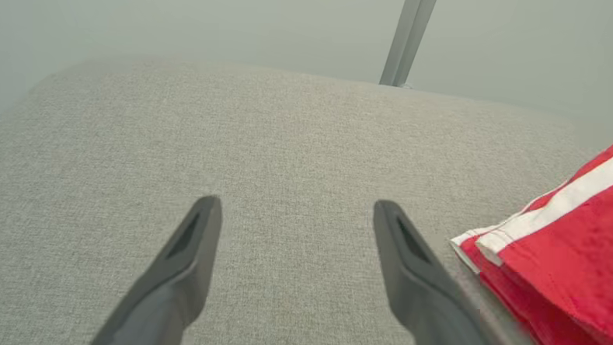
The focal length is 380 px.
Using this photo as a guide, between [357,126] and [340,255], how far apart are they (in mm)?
170

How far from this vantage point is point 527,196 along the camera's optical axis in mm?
342

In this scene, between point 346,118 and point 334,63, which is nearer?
point 346,118

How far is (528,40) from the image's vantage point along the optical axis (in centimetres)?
78.6

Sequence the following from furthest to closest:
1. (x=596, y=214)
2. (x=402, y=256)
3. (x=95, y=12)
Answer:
(x=95, y=12), (x=596, y=214), (x=402, y=256)

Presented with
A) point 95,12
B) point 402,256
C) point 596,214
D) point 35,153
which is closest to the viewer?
point 402,256

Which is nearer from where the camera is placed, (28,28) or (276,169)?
(276,169)

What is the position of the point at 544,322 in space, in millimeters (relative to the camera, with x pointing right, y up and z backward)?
(143, -90, -229)

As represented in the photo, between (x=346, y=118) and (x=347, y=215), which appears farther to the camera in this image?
(x=346, y=118)

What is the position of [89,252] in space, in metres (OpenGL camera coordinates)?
(-0.137, -0.051, -0.226)

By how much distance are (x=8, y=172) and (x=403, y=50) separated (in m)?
0.701

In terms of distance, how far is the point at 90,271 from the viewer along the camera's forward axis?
216mm

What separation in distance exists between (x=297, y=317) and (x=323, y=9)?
62.6 cm

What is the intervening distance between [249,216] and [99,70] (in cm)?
29.3

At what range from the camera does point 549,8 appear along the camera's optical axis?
75.2 centimetres

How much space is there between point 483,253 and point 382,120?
19.6 cm

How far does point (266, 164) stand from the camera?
12.43 inches

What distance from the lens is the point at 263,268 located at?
239 millimetres

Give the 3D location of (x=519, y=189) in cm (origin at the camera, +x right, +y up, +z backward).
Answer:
(19.0, -1.5, -34.9)

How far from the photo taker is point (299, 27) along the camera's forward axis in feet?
2.377

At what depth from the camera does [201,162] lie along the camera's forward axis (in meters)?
0.305

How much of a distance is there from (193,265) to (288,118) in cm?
31.2

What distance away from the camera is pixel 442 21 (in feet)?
2.478
